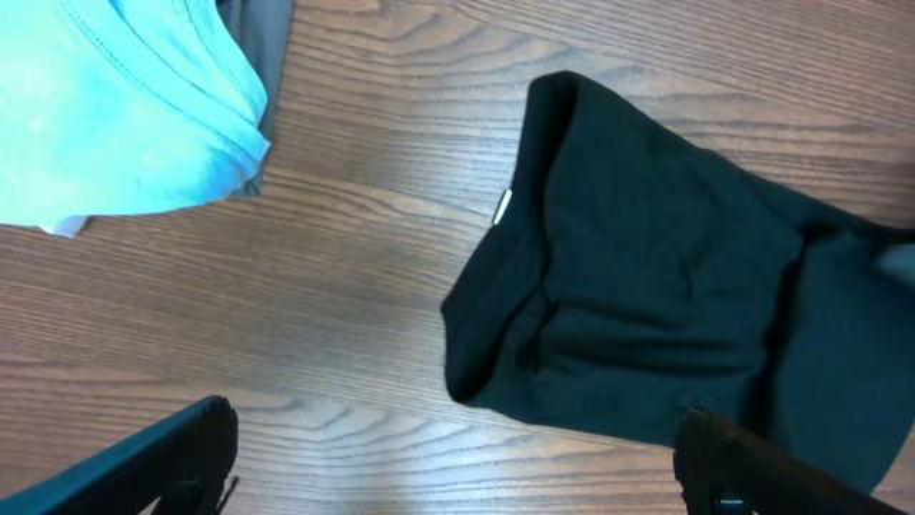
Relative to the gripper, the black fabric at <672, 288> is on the right.
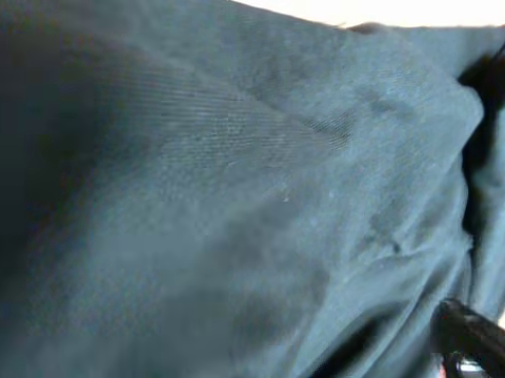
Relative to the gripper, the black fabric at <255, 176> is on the left.
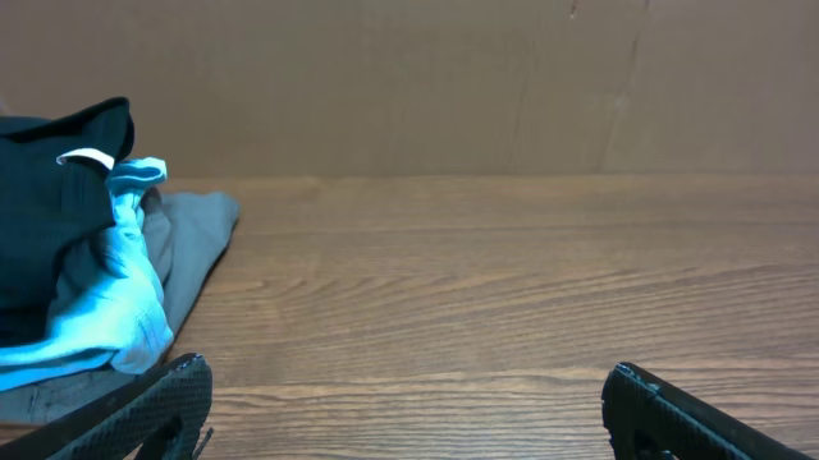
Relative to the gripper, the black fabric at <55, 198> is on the left.
